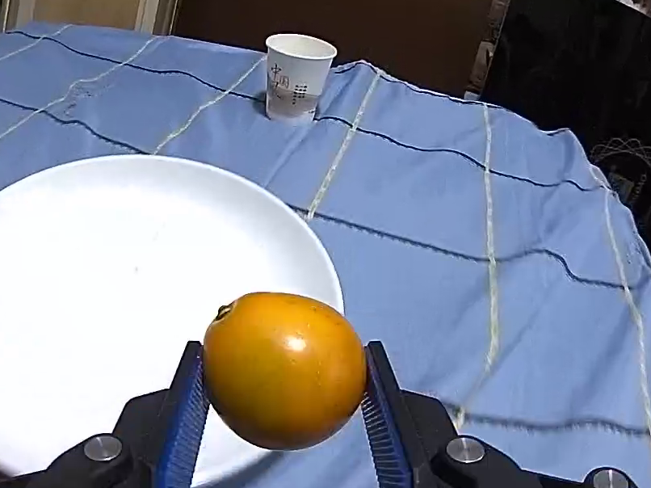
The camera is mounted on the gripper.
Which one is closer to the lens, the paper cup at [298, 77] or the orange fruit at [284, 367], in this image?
orange fruit

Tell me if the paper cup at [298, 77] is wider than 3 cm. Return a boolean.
true

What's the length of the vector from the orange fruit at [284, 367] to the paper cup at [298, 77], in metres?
0.419

